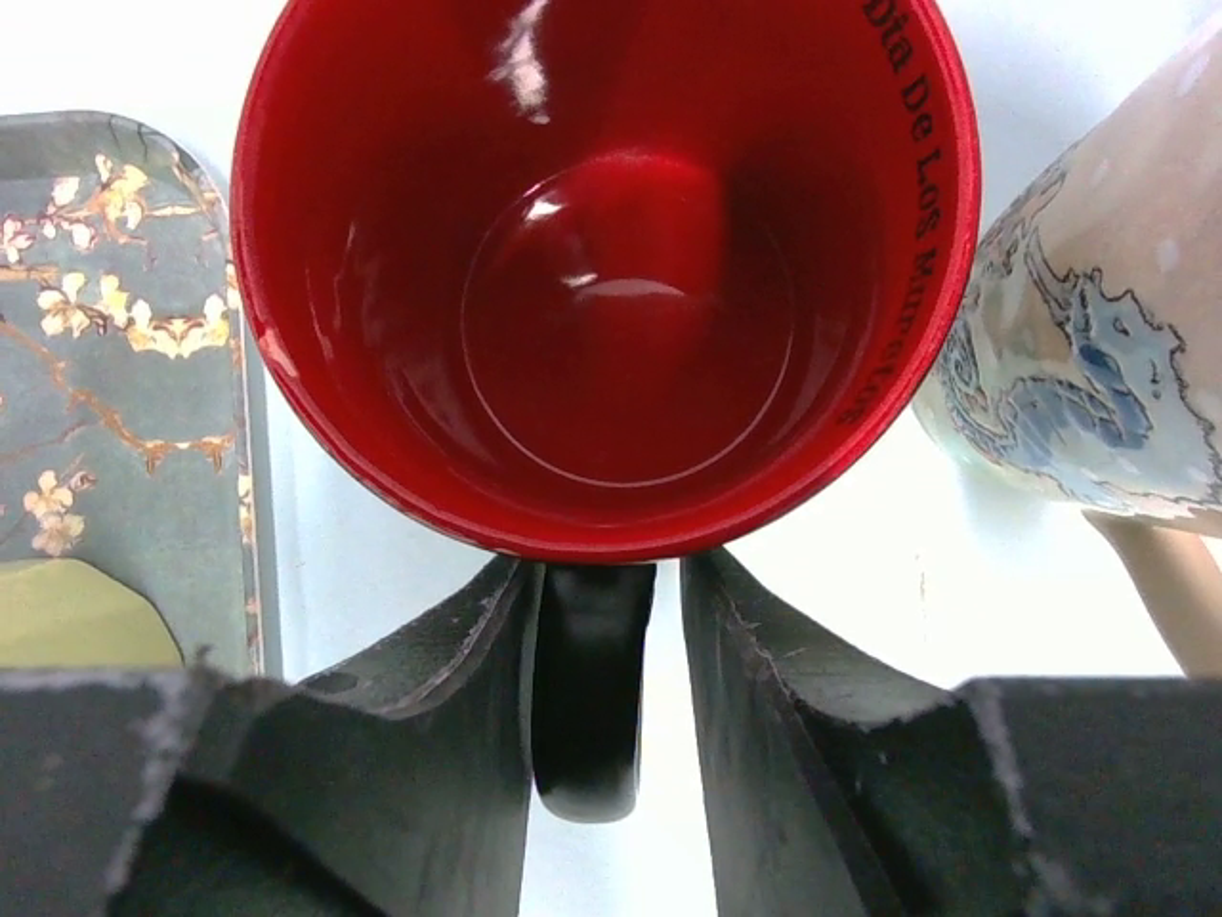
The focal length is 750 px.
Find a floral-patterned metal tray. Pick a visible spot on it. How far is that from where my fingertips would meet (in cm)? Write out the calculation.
Where the fingertips would meet: at (613, 548), depth ≈ 14.9 cm
Floral-patterned metal tray: at (125, 453), depth ≈ 21.3 cm
Ahead = object depth - fingertip depth = 21.3 - 14.9 = 6.4 cm
Right of the fingertips ≈ -14.2 cm
Down from the fingertips ≈ -2.0 cm
Total distance = √(ahead² + right² + down²) = √(6.4² + (-14.2)² + (-2.0)²) = 15.7 cm
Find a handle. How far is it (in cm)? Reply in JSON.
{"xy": [1173, 568], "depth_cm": 15.3}
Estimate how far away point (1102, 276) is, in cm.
10.3
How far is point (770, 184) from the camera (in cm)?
14.9
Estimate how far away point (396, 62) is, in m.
0.120
